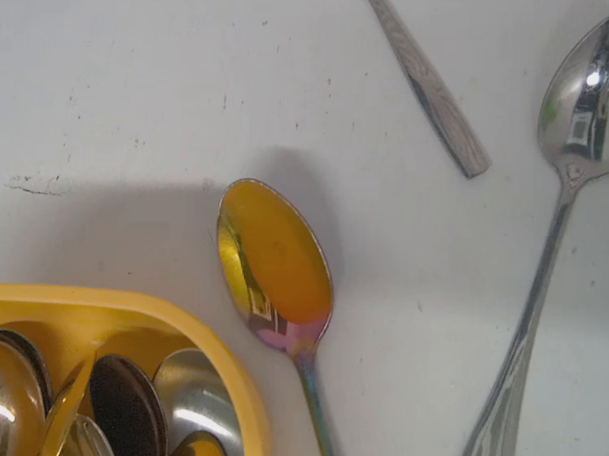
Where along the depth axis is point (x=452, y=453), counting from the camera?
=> 0.214 meters
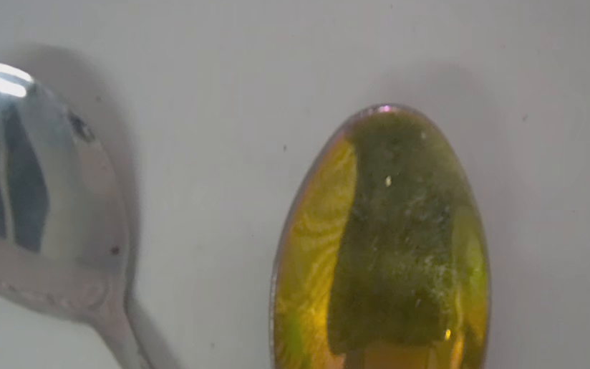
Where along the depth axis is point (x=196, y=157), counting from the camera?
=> 0.113 meters
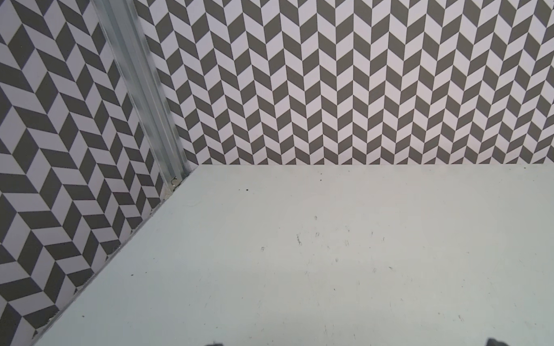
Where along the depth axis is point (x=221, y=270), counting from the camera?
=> 0.293 meters
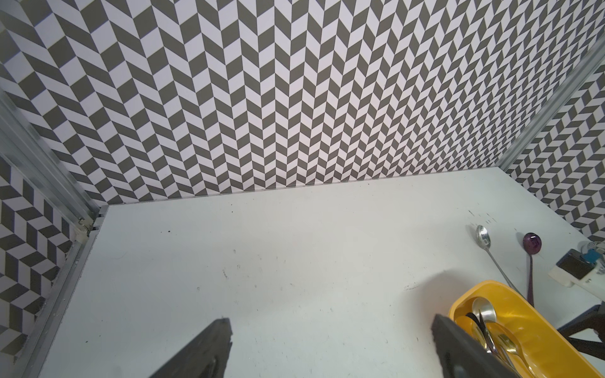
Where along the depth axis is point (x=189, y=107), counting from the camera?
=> 0.352 meters
